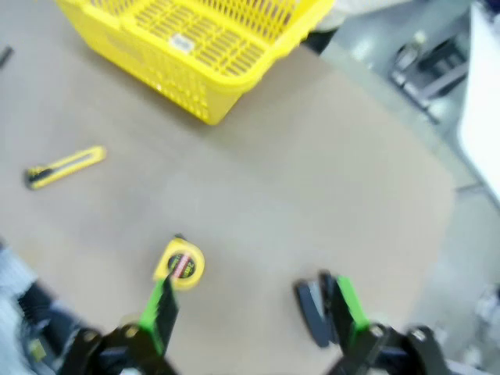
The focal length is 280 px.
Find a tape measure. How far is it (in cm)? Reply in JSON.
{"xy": [183, 261], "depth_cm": 35.9}
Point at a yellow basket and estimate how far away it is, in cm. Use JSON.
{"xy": [201, 52], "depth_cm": 42.8}
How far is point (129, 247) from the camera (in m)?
0.369
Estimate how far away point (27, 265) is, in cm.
33.0
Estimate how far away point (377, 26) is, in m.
1.728
